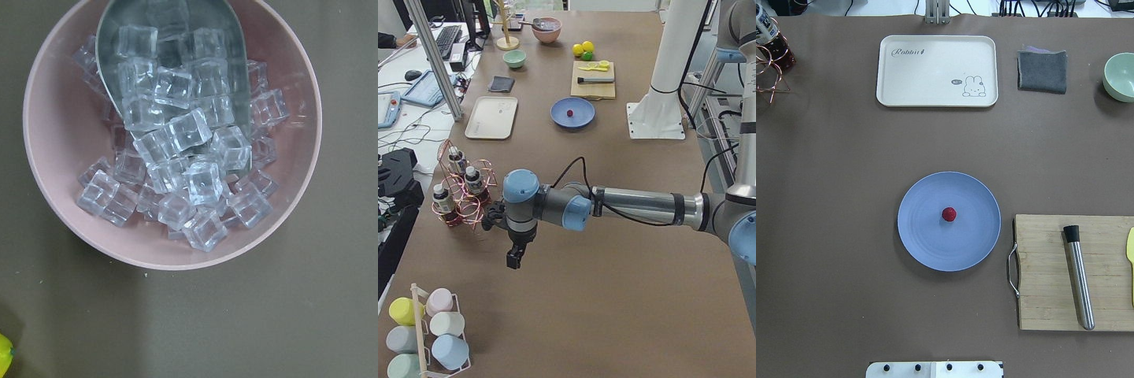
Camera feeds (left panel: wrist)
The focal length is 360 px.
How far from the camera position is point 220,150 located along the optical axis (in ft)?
0.842

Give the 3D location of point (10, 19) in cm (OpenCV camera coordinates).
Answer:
(-16.4, -15.6, 33.8)

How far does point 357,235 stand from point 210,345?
6.91 inches

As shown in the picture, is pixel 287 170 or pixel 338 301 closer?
pixel 287 170

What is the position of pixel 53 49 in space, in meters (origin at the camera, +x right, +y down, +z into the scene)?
(-0.092, -0.094, 0.248)

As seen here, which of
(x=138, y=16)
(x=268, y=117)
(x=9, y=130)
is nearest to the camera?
(x=138, y=16)

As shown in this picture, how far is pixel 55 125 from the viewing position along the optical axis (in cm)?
27.1

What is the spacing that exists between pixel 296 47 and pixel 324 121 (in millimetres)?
115

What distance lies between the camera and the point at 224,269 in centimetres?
34.7

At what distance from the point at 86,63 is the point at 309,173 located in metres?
0.181

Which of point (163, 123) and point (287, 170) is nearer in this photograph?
point (163, 123)

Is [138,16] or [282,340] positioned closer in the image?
[138,16]

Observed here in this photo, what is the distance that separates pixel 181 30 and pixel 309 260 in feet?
0.772

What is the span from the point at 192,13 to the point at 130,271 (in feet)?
0.750

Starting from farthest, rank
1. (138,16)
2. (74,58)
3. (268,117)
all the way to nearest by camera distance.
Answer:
(268,117)
(74,58)
(138,16)

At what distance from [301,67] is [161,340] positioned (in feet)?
0.886

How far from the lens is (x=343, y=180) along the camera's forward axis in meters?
0.342

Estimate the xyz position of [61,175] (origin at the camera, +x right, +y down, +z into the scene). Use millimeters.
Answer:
(-94, -10, 272)

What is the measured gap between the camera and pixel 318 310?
34.8cm

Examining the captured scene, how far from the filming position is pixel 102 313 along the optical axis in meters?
0.349

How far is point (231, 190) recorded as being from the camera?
27.8 cm

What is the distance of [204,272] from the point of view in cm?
34.7

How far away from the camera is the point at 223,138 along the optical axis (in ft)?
0.840
